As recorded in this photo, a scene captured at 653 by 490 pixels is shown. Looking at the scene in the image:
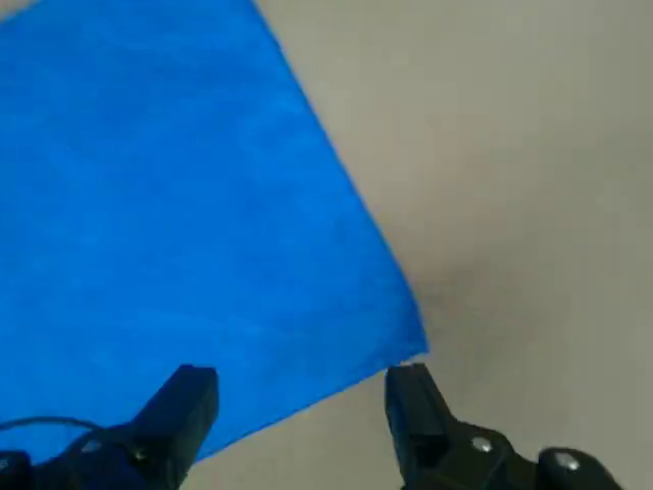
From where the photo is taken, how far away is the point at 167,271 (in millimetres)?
293

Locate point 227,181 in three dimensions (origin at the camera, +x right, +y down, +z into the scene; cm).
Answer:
(-7.3, -4.9, 28.2)

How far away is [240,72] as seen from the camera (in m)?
0.27

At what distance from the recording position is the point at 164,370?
306mm

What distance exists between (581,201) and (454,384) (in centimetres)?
16.6

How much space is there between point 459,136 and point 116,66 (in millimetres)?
243

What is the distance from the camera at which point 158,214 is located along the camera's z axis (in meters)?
0.29

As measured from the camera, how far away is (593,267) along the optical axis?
292 mm

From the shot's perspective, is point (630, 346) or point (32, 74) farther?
point (630, 346)

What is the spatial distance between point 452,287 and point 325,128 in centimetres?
14.9

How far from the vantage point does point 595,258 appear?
0.29 metres

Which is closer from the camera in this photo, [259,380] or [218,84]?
[218,84]

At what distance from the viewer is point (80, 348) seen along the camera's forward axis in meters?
0.30

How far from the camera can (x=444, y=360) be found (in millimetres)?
305

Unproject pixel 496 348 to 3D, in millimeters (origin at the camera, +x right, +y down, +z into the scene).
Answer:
(128, 77, 303)

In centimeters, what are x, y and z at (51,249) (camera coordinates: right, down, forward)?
(-20.7, 0.0, 29.1)

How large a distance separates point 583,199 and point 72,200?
0.37 metres

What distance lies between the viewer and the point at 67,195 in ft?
0.93

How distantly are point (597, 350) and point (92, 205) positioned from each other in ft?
1.30

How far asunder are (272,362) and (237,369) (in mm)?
28

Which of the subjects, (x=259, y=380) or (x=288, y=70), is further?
(x=259, y=380)
